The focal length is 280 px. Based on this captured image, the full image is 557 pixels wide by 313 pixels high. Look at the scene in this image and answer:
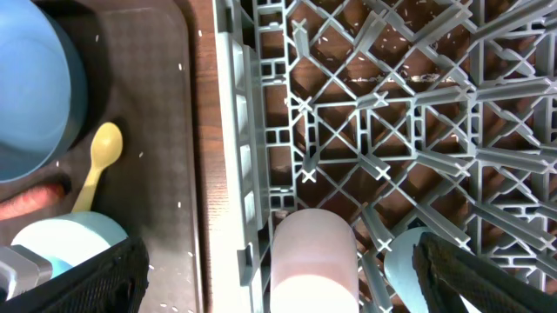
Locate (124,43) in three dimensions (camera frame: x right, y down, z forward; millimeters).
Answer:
(-164, -122, 305)

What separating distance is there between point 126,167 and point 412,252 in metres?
0.310

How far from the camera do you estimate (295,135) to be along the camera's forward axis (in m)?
0.284

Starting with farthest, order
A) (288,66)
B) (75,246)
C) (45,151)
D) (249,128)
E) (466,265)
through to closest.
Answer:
(45,151) > (75,246) > (288,66) > (249,128) > (466,265)

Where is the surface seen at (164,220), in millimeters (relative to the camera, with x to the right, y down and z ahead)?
(-129, 75, 325)

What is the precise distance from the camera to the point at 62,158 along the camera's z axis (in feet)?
1.092

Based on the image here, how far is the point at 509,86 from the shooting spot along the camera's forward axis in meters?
0.212

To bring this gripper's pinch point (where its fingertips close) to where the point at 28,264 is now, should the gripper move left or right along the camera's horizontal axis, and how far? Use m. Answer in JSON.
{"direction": "left", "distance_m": 0.167}

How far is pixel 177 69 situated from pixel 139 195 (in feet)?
0.490

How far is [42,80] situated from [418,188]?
43.2 cm

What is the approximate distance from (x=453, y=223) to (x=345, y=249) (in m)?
0.146

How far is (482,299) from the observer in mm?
67

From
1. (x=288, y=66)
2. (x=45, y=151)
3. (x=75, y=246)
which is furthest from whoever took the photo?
(x=45, y=151)

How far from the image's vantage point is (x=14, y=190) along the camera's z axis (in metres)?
0.347

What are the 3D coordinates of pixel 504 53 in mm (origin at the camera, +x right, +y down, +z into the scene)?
(200, -89, 244)

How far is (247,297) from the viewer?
0.217m

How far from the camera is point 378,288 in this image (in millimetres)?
236

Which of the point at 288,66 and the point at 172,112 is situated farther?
the point at 172,112

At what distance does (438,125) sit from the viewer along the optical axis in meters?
0.266

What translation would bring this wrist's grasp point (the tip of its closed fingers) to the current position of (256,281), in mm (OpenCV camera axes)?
(-16, 72, 144)

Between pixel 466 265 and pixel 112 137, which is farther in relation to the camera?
pixel 112 137

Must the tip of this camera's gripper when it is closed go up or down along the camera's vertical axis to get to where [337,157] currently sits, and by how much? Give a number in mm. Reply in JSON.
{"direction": "up", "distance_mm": 32}

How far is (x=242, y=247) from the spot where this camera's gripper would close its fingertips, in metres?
0.125

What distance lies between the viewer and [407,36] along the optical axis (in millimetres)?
256

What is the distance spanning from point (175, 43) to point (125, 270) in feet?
0.889

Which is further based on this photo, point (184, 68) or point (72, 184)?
point (72, 184)

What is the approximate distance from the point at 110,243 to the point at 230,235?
0.433 ft
